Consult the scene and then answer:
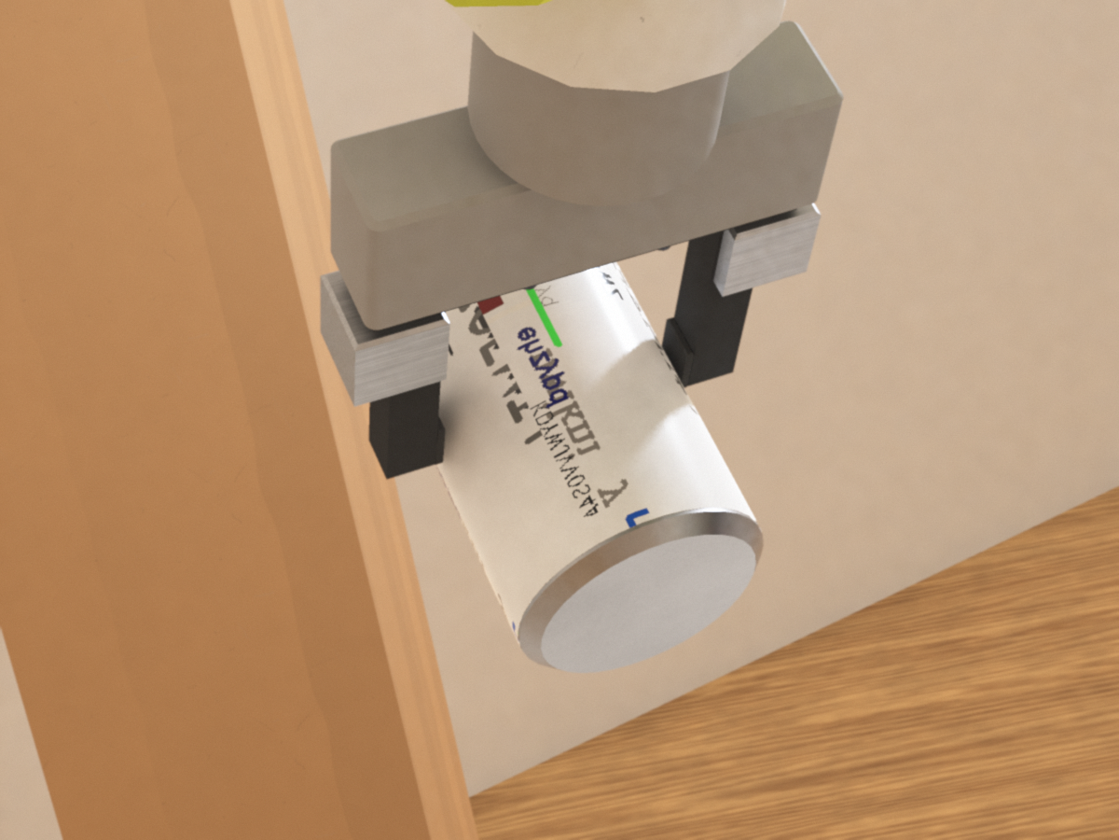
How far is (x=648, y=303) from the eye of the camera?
3.11 metres

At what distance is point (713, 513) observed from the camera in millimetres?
590

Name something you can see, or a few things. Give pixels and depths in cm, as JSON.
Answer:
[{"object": "can", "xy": [588, 476], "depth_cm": 59.0}]

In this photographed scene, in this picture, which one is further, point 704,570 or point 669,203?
point 704,570

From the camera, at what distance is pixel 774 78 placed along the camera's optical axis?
21.81 inches

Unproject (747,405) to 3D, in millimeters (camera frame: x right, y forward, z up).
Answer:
(246, 3223, 19)

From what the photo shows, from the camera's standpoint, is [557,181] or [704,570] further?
[704,570]

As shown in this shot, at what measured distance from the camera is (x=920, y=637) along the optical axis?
326.6cm

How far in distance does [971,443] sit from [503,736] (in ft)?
2.69

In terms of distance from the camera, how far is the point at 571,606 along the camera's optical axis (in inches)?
23.25

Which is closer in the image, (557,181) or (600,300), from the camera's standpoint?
(557,181)

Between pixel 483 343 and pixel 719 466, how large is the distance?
0.217 feet

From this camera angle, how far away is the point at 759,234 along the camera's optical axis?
23.11 inches

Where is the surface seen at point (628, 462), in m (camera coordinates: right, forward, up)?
(0.017, 0.591, -0.010)

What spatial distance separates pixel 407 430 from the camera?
0.60 meters

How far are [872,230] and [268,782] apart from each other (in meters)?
2.01

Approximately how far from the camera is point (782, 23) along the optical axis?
564 mm

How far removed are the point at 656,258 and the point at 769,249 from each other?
2.52 meters
